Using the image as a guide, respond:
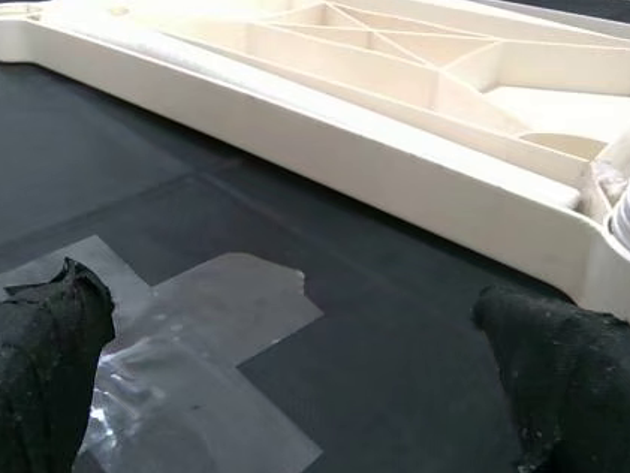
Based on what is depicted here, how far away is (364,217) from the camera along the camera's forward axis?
0.294 metres

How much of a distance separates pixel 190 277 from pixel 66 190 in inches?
3.84

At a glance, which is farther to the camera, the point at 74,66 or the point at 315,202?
the point at 74,66

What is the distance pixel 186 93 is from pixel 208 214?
10.5cm

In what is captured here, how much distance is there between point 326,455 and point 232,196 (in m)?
0.156

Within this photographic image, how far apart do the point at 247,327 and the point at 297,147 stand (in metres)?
0.122

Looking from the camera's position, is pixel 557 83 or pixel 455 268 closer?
pixel 455 268

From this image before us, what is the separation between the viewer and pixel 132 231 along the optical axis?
0.888 feet

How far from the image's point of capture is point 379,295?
244mm

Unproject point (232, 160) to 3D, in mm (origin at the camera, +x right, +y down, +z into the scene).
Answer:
(-46, -42, 335)

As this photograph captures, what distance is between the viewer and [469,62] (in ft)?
1.333

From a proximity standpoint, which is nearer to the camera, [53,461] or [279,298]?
[53,461]

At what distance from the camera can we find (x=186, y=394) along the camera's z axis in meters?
0.196

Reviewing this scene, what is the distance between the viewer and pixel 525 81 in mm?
443

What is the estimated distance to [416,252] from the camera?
10.69 inches

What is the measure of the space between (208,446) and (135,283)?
0.085 meters

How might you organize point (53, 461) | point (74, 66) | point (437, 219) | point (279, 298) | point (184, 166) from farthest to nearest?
1. point (74, 66)
2. point (184, 166)
3. point (437, 219)
4. point (279, 298)
5. point (53, 461)

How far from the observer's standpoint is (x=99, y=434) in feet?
0.591

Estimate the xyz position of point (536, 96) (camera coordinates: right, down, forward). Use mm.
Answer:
(151, -96, 431)

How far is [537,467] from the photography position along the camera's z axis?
0.083 metres

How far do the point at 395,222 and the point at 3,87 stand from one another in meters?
0.294

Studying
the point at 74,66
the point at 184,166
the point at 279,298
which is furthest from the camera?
the point at 74,66

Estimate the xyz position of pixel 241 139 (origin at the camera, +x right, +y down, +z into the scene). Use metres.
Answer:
(-0.041, -0.054, 0.339)
